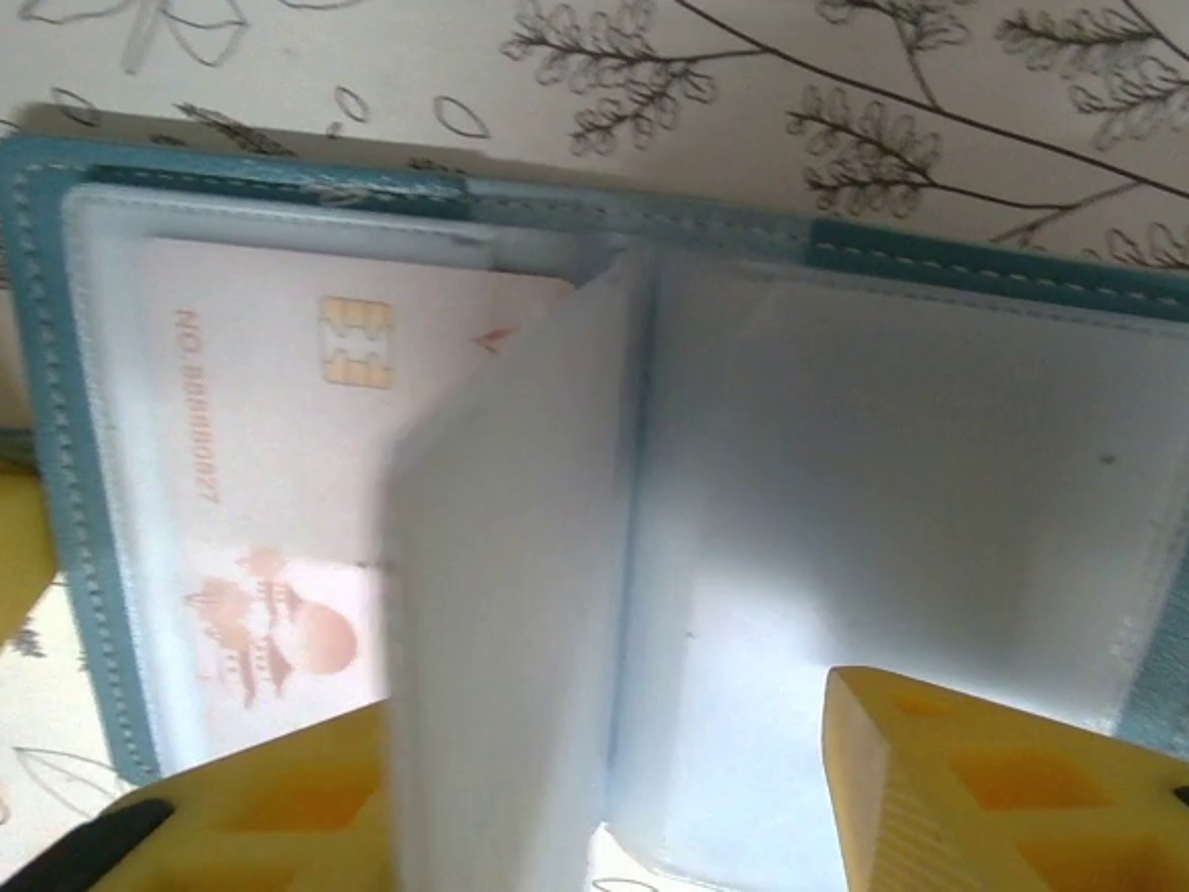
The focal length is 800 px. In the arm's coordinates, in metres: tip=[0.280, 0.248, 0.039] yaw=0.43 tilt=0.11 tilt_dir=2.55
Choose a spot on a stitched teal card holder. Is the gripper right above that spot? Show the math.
Stitched teal card holder: at (1018, 251)
Spot straight below the gripper: (673, 601)
Error right in the image ≈ 0.044 m
Error up in the image ≈ 0.049 m
Image right, in the arm's axes = (cos(yaw), sin(yaw)) = (cos(0.43), sin(0.43)) = (0.909, 0.417)
Image up, in the arm's axes = (-sin(yaw), cos(yaw)) = (-0.417, 0.909)
Move = error right * image right + error up * image up = 0.044 * (0.909, 0.417) + 0.049 * (-0.417, 0.909) = (0.020, 0.063) m
Target = tip + move = (0.280, 0.248) + (0.020, 0.063) = (0.300, 0.311) m
Length of the move = sqrt(0.020^2 + 0.063^2) = 0.066 m
Lined up (within 0.02 m)? 0.066 >= 0.02, so no
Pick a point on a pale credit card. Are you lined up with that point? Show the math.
Pale credit card: at (265, 465)
Spot straight below the gripper: (673, 601)
Error right in the image ≈ -0.055 m
Error up in the image ≈ 0.022 m
Image right, in the arm's axes = (cos(yaw), sin(yaw)) = (cos(0.43), sin(0.43)) = (0.909, 0.417)
Image up, in the arm's axes = (-sin(yaw), cos(yaw)) = (-0.417, 0.909)
Move = error right * image right + error up * image up = -0.055 * (0.909, 0.417) + 0.022 * (-0.417, 0.909) = (-0.059, -0.003) m
Target = tip + move = (0.280, 0.248) + (-0.059, -0.003) = (0.221, 0.245) m
Length of the move = sqrt((-0.059)^2 + (-0.003)^2) = 0.059 m
Lined up (within 0.02 m)? 0.059 >= 0.02, so no
